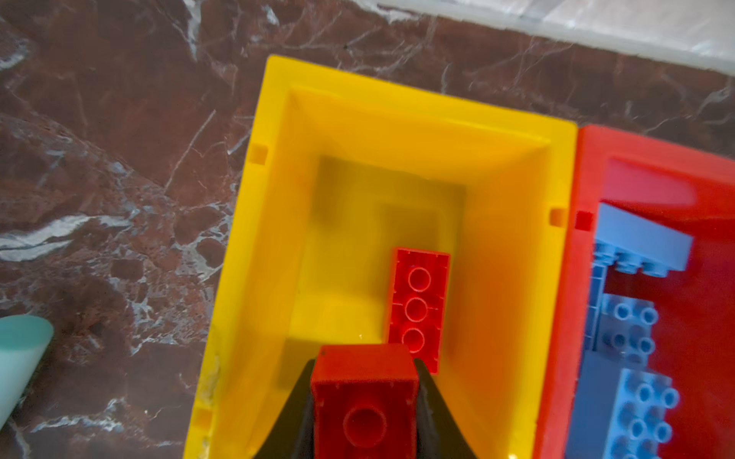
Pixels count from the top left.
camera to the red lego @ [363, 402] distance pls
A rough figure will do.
Its depth is about 7 centimetres.
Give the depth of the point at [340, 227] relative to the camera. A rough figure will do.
17 centimetres from the camera.
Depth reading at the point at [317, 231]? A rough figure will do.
17 centimetres from the camera.
